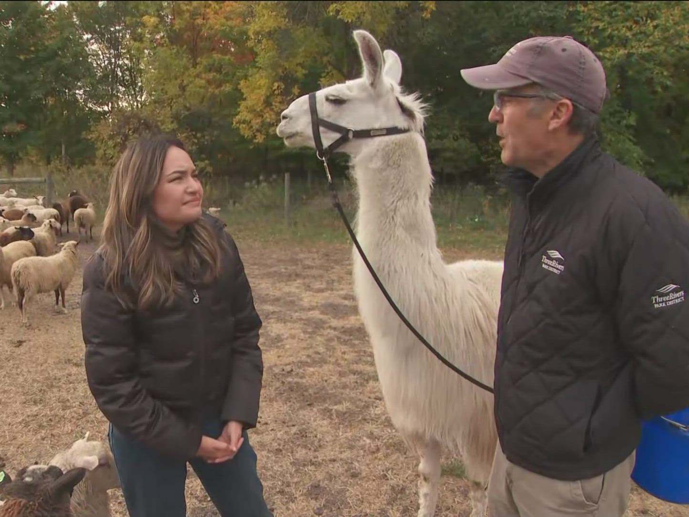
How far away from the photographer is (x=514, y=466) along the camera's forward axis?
1.63 meters

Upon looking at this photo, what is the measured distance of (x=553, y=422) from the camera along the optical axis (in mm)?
1440

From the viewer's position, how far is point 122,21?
92.6 ft

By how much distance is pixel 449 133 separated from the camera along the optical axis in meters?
16.8

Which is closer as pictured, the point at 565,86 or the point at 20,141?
the point at 565,86

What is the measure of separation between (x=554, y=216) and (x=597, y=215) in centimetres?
13

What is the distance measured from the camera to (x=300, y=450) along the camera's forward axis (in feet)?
12.6

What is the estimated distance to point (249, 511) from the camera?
6.65 ft

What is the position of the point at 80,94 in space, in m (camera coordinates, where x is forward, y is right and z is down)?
(28.28, -14.77, -9.18)

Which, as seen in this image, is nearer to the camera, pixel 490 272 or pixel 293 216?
pixel 490 272

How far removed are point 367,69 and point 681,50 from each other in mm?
15827

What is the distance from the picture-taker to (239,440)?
1.93 m

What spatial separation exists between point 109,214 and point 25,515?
55.9 inches

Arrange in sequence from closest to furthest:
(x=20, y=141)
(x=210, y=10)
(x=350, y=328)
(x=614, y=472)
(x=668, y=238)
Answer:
1. (x=668, y=238)
2. (x=614, y=472)
3. (x=350, y=328)
4. (x=210, y=10)
5. (x=20, y=141)

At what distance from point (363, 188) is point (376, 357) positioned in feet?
2.94

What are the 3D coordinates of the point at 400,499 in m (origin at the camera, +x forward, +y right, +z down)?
(3.35, 0.36, 1.56)

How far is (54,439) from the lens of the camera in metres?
3.88

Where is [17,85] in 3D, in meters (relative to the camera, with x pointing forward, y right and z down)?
(26.66, -17.27, -9.15)

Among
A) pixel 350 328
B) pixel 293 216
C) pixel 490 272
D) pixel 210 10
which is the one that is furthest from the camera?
pixel 210 10

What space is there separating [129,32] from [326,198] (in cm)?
1899

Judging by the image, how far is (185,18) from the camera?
19.4 metres

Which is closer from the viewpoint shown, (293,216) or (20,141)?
(293,216)

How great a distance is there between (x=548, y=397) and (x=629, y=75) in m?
16.9
